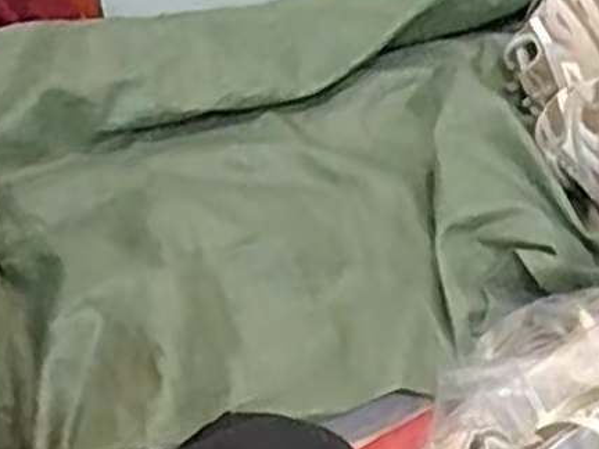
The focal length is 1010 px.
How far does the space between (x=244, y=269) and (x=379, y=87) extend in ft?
1.058

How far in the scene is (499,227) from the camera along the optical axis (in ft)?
3.238

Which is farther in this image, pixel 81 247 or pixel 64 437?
pixel 81 247

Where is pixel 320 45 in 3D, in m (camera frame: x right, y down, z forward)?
(0.026, -0.214, 1.202)

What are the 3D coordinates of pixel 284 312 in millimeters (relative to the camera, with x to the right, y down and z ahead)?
(-14, 86, 989)

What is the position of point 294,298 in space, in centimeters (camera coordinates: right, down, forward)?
(-0.4, 7.3, 99.9)

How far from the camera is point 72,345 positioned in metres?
0.918

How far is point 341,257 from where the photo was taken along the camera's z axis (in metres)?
1.032

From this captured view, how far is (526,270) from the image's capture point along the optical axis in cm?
96.1

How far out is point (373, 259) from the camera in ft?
3.394

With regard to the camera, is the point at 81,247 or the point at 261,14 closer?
the point at 81,247

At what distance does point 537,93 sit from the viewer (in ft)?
3.705

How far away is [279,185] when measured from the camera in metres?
1.087

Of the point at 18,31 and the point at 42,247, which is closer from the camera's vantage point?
the point at 42,247

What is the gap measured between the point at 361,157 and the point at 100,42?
31.7 cm

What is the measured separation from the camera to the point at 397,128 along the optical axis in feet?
3.866

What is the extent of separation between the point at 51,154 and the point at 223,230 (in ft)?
0.744

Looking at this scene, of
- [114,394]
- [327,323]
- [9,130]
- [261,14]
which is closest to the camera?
[114,394]

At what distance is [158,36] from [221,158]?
0.542 feet

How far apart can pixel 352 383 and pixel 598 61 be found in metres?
0.489

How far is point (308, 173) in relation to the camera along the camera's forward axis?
1098mm

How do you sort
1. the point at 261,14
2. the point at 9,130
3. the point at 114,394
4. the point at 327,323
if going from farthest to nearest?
the point at 261,14, the point at 9,130, the point at 327,323, the point at 114,394

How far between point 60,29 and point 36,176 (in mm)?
181
